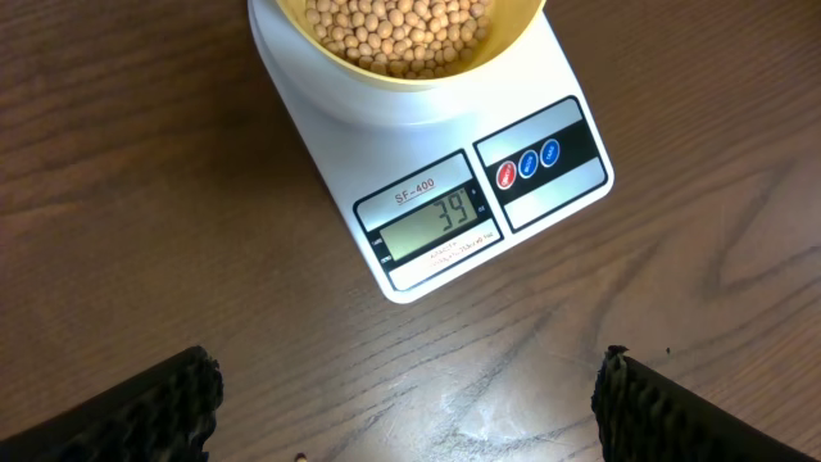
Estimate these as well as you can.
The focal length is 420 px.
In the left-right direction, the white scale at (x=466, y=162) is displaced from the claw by 3 cm to the right.
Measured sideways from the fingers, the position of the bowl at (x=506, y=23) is 4 cm to the right.
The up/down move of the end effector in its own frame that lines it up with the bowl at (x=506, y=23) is 7 cm up.
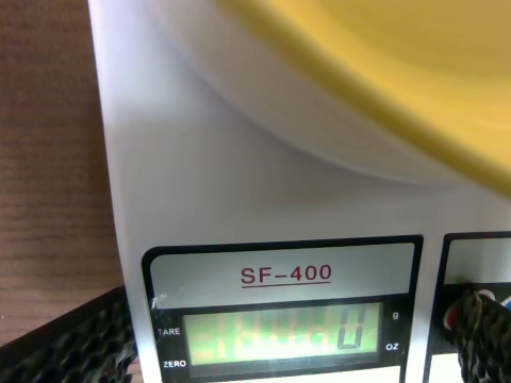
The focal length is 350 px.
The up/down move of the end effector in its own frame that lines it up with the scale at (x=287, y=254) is 2 cm up.
